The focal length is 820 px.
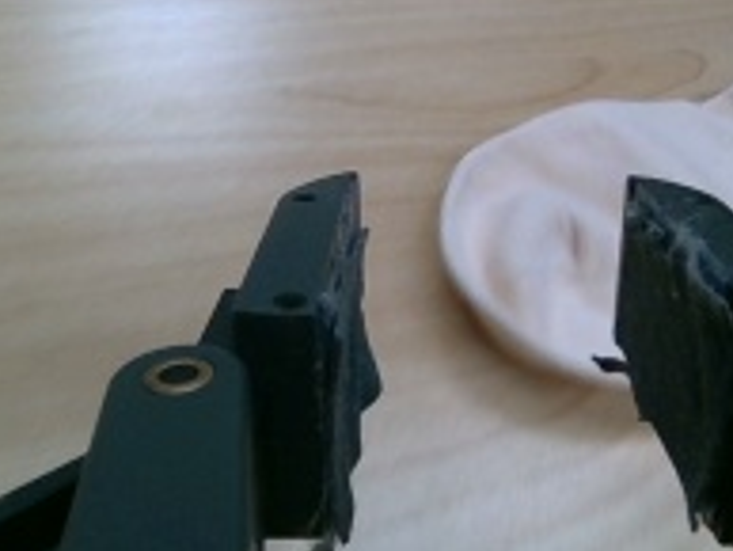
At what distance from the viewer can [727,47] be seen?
26.6 centimetres

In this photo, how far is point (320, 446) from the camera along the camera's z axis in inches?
3.19

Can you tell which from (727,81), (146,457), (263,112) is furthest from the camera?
(727,81)

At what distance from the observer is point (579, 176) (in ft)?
0.64

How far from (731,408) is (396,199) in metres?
0.12

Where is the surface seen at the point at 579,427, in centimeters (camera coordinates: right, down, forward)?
(4.1, 2.9, 15.7)

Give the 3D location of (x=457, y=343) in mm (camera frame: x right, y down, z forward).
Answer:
(18, 13, 163)

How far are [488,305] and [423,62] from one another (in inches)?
3.32

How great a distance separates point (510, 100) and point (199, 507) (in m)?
0.18

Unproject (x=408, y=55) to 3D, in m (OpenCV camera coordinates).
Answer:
(0.012, -0.060, 0.221)

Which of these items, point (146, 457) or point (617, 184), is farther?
point (617, 184)

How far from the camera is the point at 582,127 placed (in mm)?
203

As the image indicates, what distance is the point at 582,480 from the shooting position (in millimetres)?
150

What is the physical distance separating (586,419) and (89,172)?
4.37 inches

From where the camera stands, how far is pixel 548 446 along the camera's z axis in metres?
0.15

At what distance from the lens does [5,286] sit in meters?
0.15

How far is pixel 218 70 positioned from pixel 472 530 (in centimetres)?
12.3

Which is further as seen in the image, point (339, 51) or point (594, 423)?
point (339, 51)

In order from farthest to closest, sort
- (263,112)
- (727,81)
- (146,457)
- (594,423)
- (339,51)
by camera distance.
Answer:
(727,81), (339,51), (263,112), (594,423), (146,457)

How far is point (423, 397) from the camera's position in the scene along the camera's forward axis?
0.15m

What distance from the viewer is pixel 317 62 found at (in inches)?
8.24

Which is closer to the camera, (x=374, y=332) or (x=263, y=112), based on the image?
(x=374, y=332)
